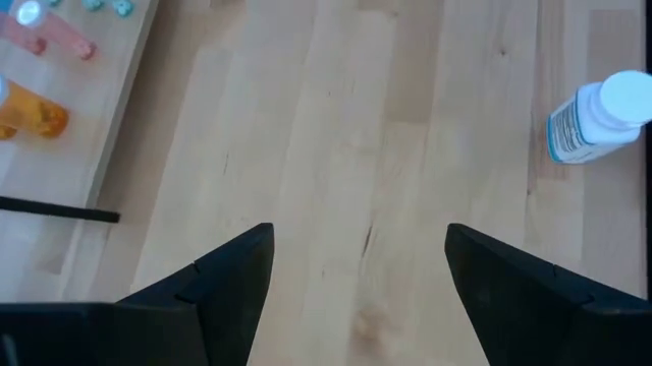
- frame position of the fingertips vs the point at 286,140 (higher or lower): lower
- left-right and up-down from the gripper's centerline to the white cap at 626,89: right 19.4 cm / up 4.1 cm
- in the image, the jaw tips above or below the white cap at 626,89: below
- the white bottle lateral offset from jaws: right 18.4 cm
